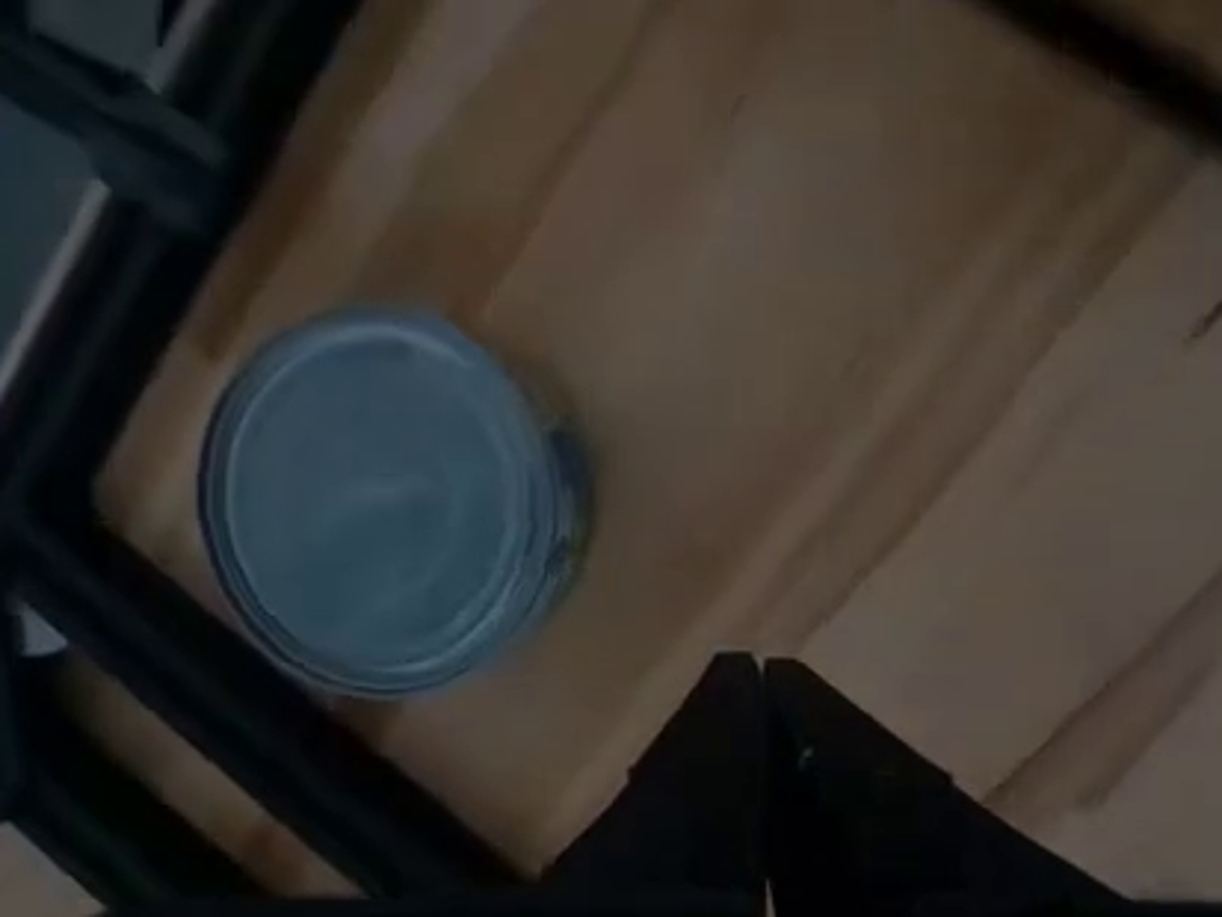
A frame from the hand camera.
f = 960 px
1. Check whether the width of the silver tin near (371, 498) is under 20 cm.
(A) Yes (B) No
A
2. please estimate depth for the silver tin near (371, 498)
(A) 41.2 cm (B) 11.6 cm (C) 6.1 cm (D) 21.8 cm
D
